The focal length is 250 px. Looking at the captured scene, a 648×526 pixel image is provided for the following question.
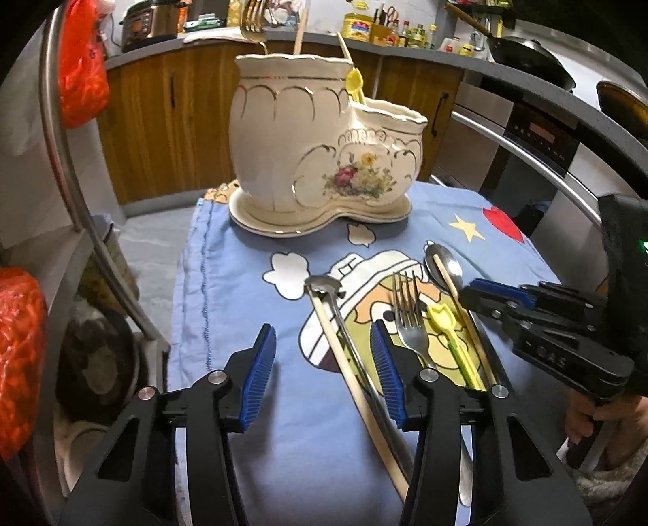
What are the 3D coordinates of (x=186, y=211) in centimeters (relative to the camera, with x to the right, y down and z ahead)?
(-65.6, -27.0, 103.9)

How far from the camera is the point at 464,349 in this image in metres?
0.162

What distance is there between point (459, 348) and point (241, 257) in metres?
0.185

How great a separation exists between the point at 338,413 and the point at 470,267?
0.199 meters

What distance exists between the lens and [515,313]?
0.377ft

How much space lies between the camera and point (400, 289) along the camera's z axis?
197mm

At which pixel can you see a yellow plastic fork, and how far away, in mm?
[449, 331], 167 mm

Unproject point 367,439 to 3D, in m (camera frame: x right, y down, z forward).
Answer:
(0.024, 0.096, 0.115)

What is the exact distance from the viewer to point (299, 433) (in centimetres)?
11.4

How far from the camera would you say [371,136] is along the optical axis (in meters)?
0.173

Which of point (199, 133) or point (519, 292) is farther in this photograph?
point (199, 133)

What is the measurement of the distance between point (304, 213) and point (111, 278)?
0.409m

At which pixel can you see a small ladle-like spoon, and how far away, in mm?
(324,285), 188 mm

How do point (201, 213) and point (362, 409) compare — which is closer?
point (362, 409)

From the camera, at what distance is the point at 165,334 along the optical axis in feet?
2.069

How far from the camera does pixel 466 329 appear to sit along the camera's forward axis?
0.582 ft

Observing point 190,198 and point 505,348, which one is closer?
point 505,348

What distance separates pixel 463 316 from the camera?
0.600ft

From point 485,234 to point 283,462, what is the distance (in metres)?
0.329
